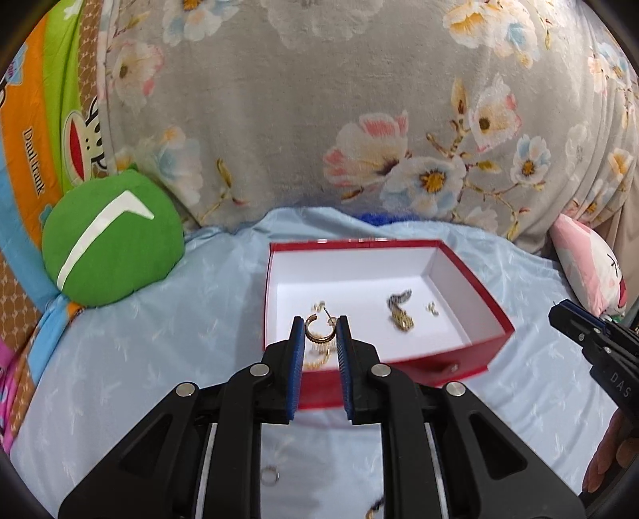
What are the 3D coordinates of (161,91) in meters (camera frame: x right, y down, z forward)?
(-0.318, -0.338, 0.330)

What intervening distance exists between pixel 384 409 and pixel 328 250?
36.8 cm

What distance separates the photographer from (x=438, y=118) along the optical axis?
1.335ft

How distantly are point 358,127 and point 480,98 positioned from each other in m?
0.29

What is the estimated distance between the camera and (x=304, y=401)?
24.8 centimetres

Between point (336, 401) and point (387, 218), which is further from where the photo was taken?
point (387, 218)

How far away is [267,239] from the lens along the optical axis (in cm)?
52.6

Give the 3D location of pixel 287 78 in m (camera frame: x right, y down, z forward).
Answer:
(-0.059, -0.330, 0.359)

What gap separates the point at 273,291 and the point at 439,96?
0.49m

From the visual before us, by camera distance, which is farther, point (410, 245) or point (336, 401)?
point (410, 245)

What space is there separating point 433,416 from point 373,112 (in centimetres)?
48.6

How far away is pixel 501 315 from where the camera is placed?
27.8 cm

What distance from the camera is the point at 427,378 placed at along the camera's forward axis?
25.5cm

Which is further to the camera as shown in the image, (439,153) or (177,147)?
(439,153)

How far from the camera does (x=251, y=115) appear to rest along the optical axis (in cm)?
40.4

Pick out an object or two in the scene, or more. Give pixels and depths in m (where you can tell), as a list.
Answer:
- gold hoop earring (318, 331)
- red box (403, 361): 0.219 m
- beaded bracelet (374, 511)
- green cushion (112, 240): 0.357 m
- silver ring (270, 476)
- blue sheet (139, 359): 0.277 m

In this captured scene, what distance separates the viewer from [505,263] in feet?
1.66

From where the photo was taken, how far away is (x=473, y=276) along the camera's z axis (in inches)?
13.75
